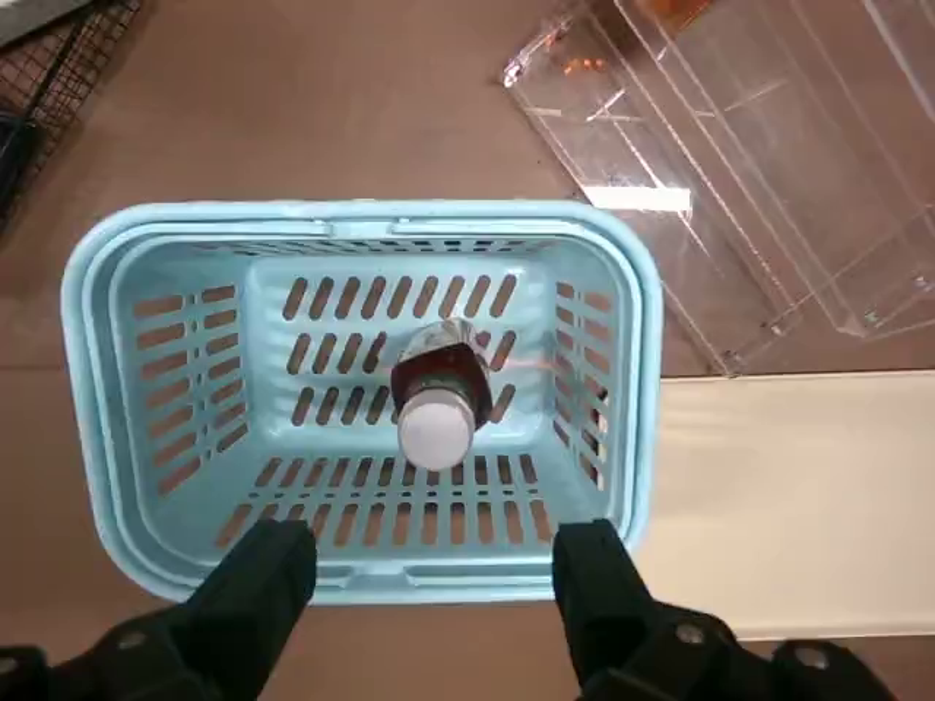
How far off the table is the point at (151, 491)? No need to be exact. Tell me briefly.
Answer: Relative to the table, the height of the point at (151, 491) is 16 centimetres.
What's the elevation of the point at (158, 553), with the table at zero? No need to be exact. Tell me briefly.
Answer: The point at (158, 553) is 17 centimetres above the table.
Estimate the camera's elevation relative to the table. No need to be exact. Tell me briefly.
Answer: The lens's height over the table is 48 centimetres.
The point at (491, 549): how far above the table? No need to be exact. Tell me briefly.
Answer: Measured up from the table, the point at (491, 549) is at 15 centimetres.
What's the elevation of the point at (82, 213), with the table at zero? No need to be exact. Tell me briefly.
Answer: Relative to the table, the height of the point at (82, 213) is 0 centimetres.
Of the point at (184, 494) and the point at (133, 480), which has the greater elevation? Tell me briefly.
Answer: The one that's higher is the point at (133, 480).
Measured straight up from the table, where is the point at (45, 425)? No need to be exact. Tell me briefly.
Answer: Measured up from the table, the point at (45, 425) is at 0 centimetres.
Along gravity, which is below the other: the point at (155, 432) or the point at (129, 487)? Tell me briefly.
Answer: The one that's lower is the point at (155, 432).
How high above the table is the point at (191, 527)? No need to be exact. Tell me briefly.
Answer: Measured up from the table, the point at (191, 527) is at 14 centimetres.
